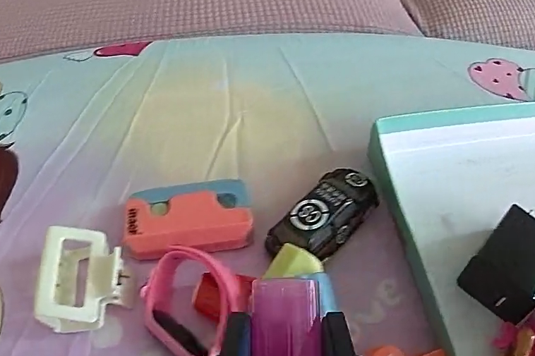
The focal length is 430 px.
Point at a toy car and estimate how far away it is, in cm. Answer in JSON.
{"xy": [320, 224], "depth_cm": 21.6}
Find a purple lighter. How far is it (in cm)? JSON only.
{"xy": [284, 304], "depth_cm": 11.5}
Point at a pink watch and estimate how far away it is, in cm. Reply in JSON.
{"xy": [163, 326], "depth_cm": 20.0}
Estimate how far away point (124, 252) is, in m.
0.235
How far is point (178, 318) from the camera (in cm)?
21.5
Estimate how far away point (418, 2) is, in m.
0.467
